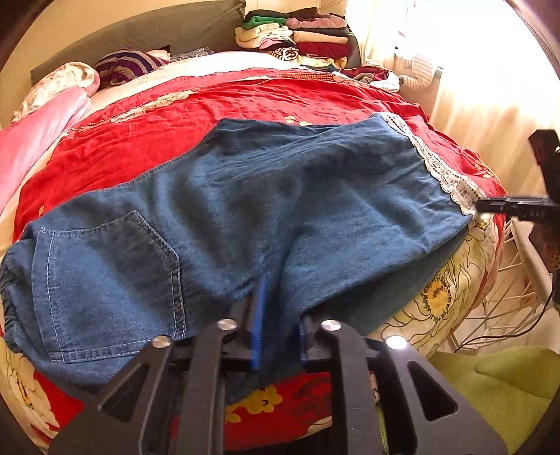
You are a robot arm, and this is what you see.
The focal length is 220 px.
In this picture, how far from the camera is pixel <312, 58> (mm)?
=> approx. 1288 mm
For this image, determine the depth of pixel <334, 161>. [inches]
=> approx. 6.8 in
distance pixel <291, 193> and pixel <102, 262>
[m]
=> approx. 0.147 m
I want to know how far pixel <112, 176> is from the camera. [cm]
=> approx. 18.8 cm
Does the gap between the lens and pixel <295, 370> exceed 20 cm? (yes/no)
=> no
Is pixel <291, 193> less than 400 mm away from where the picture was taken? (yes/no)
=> yes
